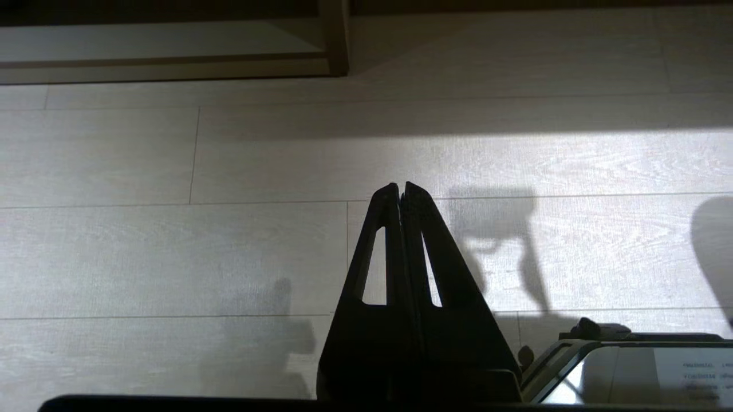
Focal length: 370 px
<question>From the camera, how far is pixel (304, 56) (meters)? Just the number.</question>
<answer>0.663</answer>
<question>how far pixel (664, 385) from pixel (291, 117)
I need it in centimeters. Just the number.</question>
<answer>65.4</answer>
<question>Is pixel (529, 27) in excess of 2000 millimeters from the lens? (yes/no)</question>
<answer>no</answer>
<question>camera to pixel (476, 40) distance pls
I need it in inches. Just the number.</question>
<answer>28.6</answer>
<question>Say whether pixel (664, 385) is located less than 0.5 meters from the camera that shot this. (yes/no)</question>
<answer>yes</answer>
